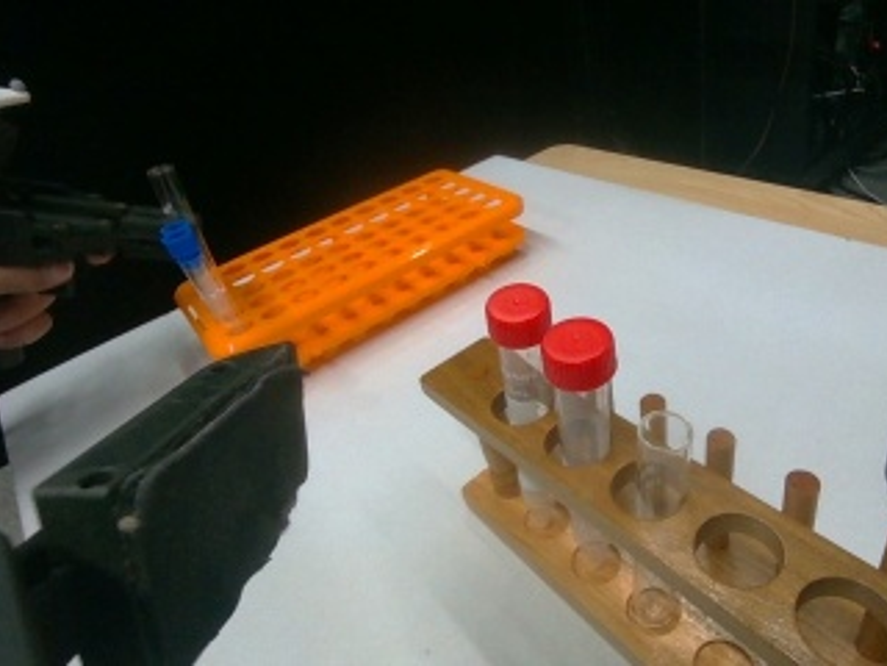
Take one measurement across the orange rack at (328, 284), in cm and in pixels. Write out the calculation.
Actual span ≈ 23.4 cm
Edge pixels: (207, 343), (520, 202)
Span in the image = sqrt((520 - 207)^2 + (343 - 202)^2) = 343 px
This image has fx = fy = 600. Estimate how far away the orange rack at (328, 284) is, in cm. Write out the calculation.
Distance from the camera = focal length * actual span / span in the image = 600 * 23.4 / 343 = 40.9 cm
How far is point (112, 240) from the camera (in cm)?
34.5
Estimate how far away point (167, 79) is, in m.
0.860
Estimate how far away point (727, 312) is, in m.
0.380
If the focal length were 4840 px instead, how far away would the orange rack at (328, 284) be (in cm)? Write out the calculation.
Distance from the camera = focal length * actual span / span in the image = 4840 * 23.4 / 343 = 330.2 cm
